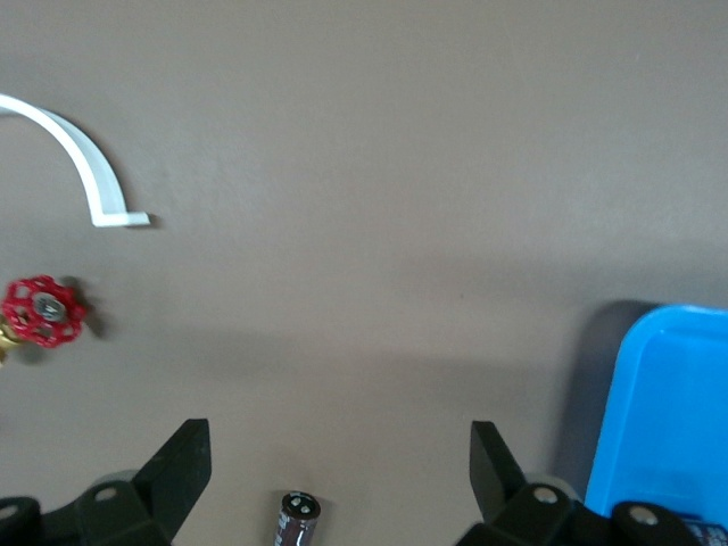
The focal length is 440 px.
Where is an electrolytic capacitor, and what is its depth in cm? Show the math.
Position in the image: (297, 522)
Edge pixels: (279, 517), (316, 523)
Size in the image = sqrt((316 - 279)**2 + (523 - 517)**2) = 37 px
Physical size ~ 2.6 cm
Depth = focal length * physical size / size in the image = 440 * 2.6 / 37 = 30.9 cm
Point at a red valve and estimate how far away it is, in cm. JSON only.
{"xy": [42, 311], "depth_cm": 28.5}
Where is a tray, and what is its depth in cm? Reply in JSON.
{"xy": [671, 422], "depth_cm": 31.8}
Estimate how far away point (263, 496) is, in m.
0.335
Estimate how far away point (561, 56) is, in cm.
29.3
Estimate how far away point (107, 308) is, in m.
0.321
